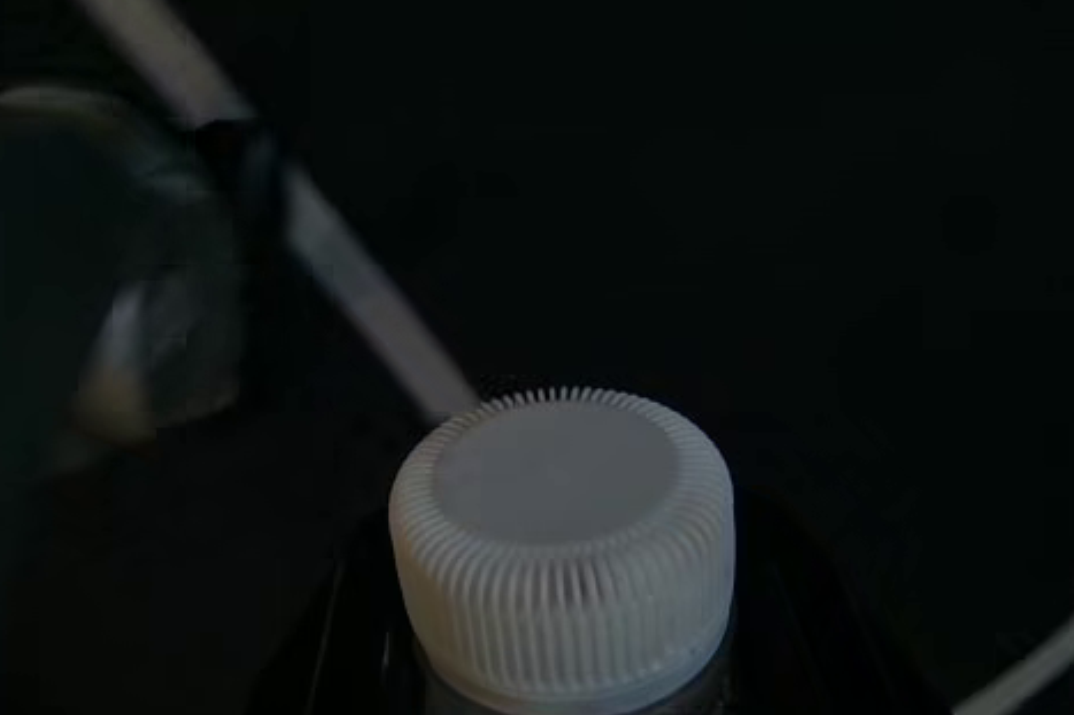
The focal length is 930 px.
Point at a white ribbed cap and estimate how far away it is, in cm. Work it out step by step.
Pixel: (559, 518)
Endpoints: (400, 579), (733, 532)
Size in pixels = √((733 - 400)² + (579 - 532)²) = 336 px
Actual size ≈ 2.7 cm
Depth = focal length × actual size / size in pixels = 930 × 2.7 / 336 = 7.5 cm
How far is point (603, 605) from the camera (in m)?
0.069
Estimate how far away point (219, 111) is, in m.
0.550
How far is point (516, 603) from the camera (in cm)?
7.0
